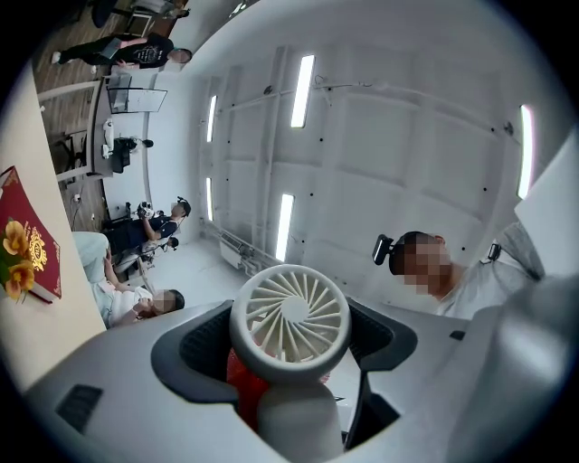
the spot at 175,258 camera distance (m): 3.7
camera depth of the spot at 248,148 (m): 3.0
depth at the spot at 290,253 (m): 3.5
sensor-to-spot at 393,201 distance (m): 2.0
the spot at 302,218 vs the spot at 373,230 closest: spot at 373,230
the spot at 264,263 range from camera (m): 3.6
